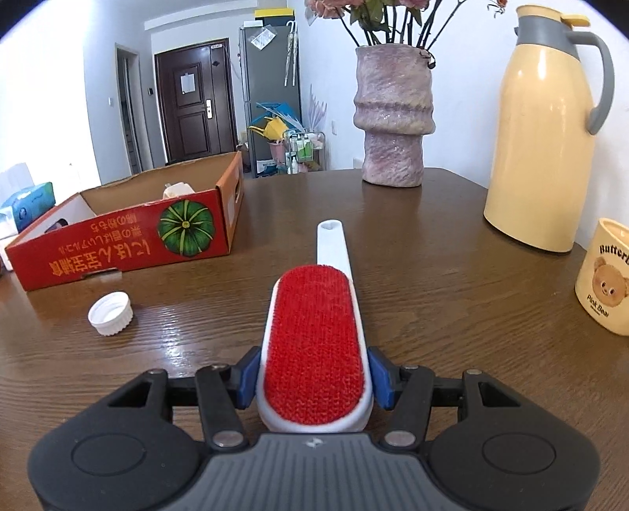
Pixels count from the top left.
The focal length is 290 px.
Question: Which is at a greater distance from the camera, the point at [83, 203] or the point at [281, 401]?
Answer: point at [83, 203]

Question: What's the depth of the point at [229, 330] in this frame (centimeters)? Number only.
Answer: 19.6

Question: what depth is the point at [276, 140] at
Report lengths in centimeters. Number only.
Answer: 230.2

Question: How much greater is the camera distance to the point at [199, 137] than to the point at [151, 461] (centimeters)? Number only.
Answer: 382.8

